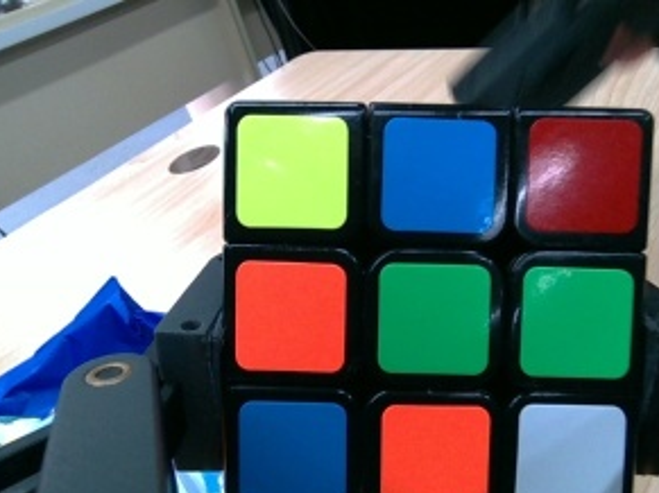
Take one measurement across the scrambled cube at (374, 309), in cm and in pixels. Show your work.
Physical span ≈ 6.0 cm
Edges: (224, 307), (638, 315)
Span in pixels = √((638 − 224)² + (315 − 307)²) = 414 px
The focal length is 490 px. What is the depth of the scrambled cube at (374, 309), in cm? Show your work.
Distance = focal length × physical span ÷ span in pixels = 490 × 6.0 ÷ 414 = 7.1 cm
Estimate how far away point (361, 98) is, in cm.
45.8
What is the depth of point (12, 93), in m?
1.295
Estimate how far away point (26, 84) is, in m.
1.313
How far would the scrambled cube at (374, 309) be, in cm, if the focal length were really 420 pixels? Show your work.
Distance = focal length × physical span ÷ span in pixels = 420 × 6.0 ÷ 414 = 6.1 cm
